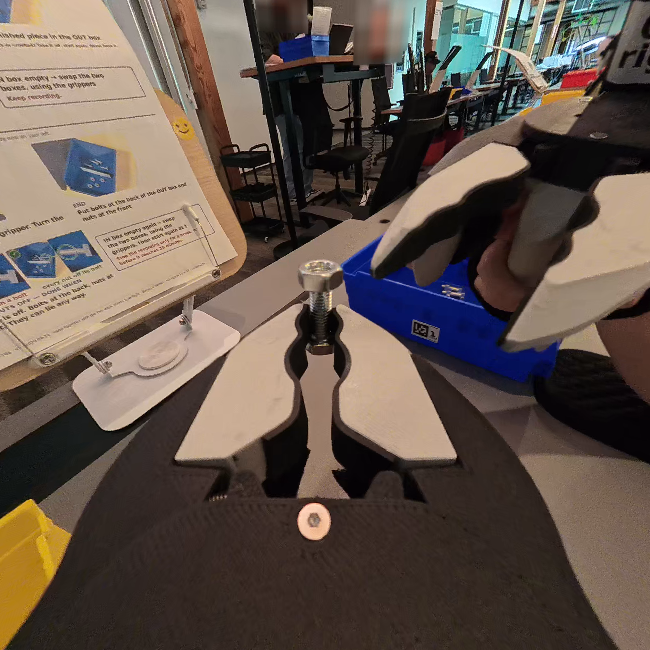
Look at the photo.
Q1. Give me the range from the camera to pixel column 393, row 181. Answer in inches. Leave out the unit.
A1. 46.0

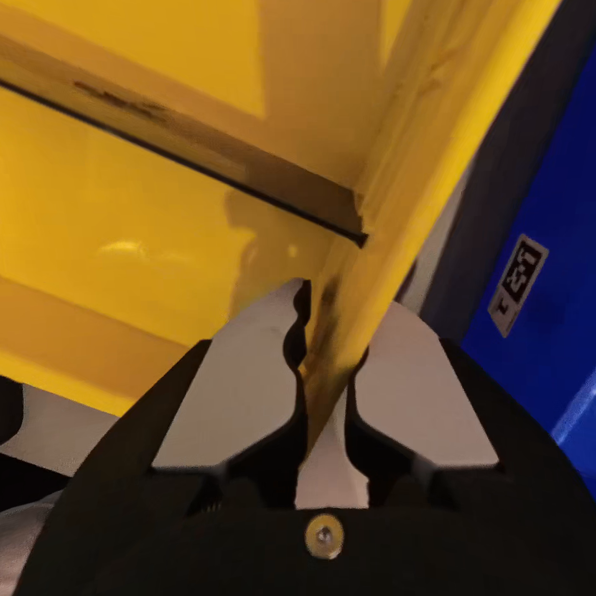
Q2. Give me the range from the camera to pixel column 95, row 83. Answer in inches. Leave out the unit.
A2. 6.2

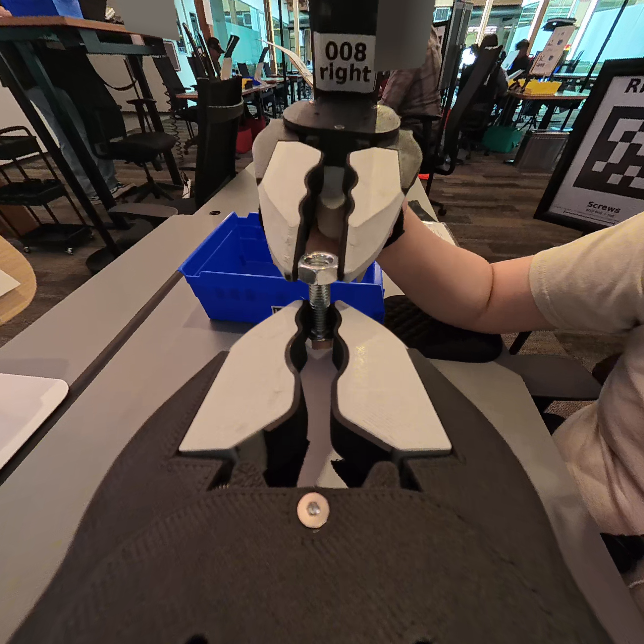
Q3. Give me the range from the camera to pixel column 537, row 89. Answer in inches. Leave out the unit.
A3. 128.3

